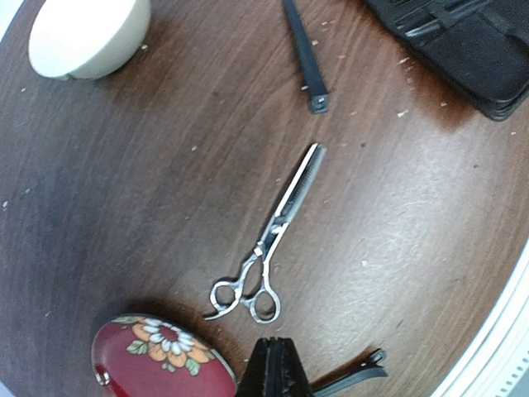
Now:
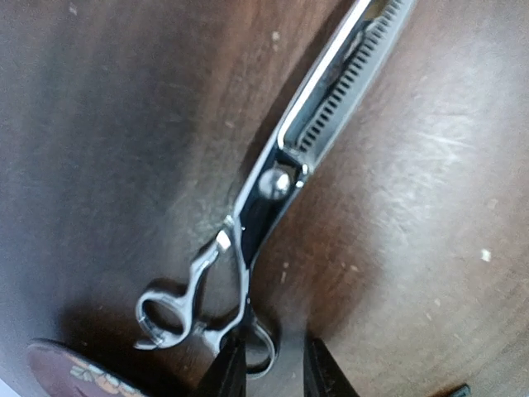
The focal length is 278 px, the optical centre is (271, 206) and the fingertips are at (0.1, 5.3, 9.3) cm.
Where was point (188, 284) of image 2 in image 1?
[240, 275]
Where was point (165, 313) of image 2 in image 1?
[226, 292]
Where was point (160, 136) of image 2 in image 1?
[233, 211]
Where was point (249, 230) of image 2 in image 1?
[266, 246]
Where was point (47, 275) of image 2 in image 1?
[140, 274]
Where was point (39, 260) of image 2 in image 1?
[138, 265]
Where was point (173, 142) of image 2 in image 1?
[238, 214]
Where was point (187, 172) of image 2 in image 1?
[242, 225]
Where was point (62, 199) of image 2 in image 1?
[172, 232]
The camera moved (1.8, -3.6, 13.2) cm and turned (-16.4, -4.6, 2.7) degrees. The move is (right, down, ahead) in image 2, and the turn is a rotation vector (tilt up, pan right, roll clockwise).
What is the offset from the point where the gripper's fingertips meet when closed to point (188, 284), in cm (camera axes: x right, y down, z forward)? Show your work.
Match in image 1: (240, 275)
Lens distortion: small
With the camera's turn undone = (240, 275) rotated by (16.4, 4.6, -2.7) degrees = (264, 195)
Disparity in y = 195 - 284 = -89 px
Pixels from centre = 195 - 206 = -11 px
Depth = (focal length * move down - pixels from centre * move ahead) / disparity = (278 * (-3.6) - (-11) * 13.2) / (-89) = (-1000.8 - (-145.2)) / (-89) = -855.6 / (-89) = 9.6 cm
Right of the camera ~ -3.1 cm
Down from the camera ~ 2.8 cm
Offset = (right, down, depth) - fingertips = (-3.1, 2.8, 9.6) - (0.1, 5.3, 9.3) = (-3.2, -2.5, 0.3) cm
Is that point where the fingertips would close? no
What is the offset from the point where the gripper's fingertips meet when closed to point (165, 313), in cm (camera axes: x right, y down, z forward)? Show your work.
Match in image 1: (226, 292)
Lens distortion: large, but it mostly cancels out here
With the camera's turn undone = (226, 292) rotated by (16.4, 4.6, -2.7) degrees = (252, 211)
Disparity in y = 211 - 313 = -102 px
Pixels from centre = 211 - 206 = 5 px
Depth = (focal length * move down - pixels from centre * move ahead) / disparity = (278 * (-3.6) - 5 * 13.2) / (-102) = (-1000.8 - 66) / (-102) = -1066.8 / (-102) = 10.5 cm
Right of the camera ~ -4.4 cm
Down from the camera ~ 4.4 cm
Offset = (right, down, depth) - fingertips = (-4.4, 4.4, 10.5) - (0.1, 5.3, 9.3) = (-4.5, -0.9, 1.2) cm
Is that point where the fingertips would close? maybe
